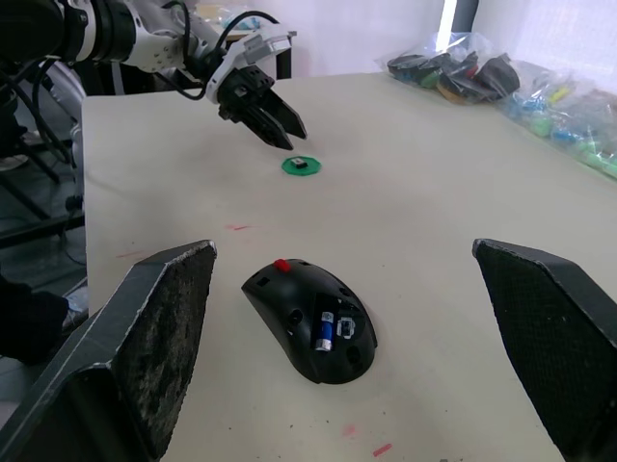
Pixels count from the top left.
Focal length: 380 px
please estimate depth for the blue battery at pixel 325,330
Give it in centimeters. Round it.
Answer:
Roughly 23cm from the viewpoint.
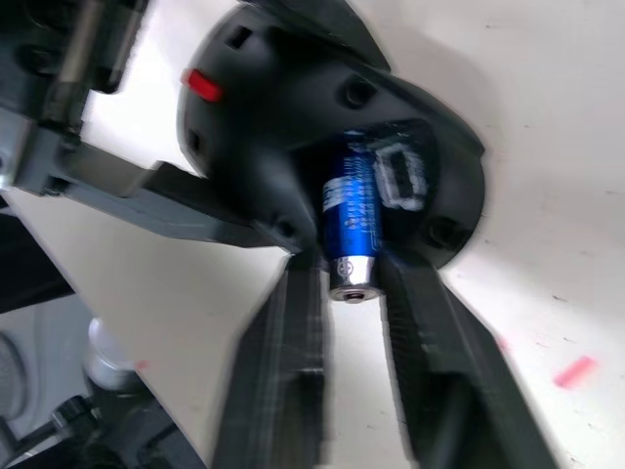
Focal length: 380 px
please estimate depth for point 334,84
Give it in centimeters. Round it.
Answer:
Roughly 10cm from the viewpoint.
